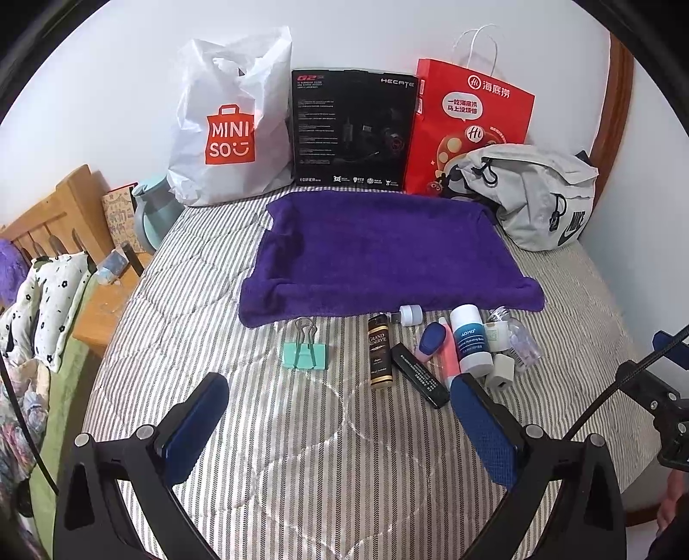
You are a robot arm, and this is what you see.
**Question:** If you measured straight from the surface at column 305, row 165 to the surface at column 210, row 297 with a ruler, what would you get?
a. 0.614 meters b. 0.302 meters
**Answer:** b. 0.302 meters

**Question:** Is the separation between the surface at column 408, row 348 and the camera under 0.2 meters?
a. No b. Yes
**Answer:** a. No

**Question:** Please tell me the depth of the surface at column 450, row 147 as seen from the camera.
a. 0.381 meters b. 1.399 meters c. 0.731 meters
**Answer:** a. 0.381 meters

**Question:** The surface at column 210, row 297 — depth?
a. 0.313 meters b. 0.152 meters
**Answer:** a. 0.313 meters

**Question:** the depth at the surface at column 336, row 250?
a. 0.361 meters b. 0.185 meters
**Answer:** a. 0.361 meters

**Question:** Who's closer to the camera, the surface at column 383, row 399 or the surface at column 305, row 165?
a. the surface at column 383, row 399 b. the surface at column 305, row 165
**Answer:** a. the surface at column 383, row 399

